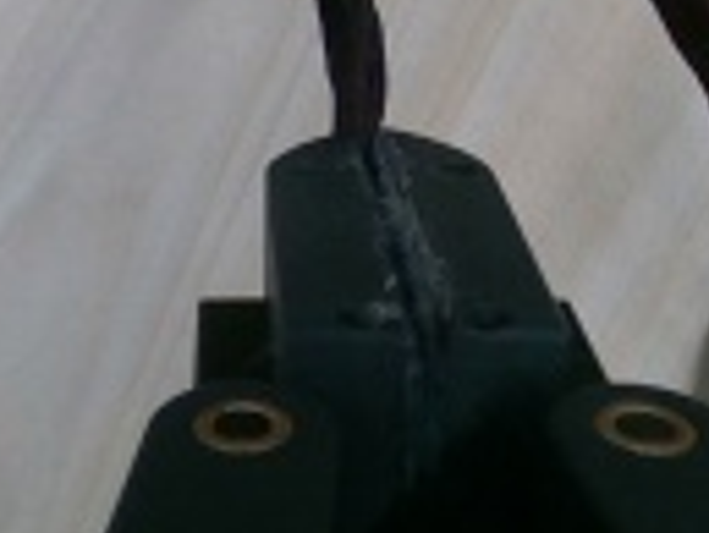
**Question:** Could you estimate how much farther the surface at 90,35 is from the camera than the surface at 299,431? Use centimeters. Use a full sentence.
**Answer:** Depth-wise, the surface at 90,35 exceeds the surface at 299,431 by 16.3 cm.

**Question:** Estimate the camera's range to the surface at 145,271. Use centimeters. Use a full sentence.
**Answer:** The photo places the surface at 145,271 at a depth of 23.5 cm.

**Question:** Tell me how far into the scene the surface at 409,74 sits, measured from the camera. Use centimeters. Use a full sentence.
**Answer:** The camera sees the surface at 409,74 at a depth of 23.7 cm.

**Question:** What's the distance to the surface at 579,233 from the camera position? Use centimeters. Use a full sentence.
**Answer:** Looking through the camera, the surface at 579,233 is about 23.5 cm away.

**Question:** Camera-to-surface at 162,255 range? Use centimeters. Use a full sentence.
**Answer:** The camera is separated from the surface at 162,255 by 23.5 cm.

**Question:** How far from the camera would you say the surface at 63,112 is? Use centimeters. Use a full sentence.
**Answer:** Measured from the camera, the surface at 63,112 is 23.7 cm away.

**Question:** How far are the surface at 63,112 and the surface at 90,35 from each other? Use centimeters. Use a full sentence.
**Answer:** The direct distance between the surface at 63,112 and the surface at 90,35 works out to 1.7 cm.

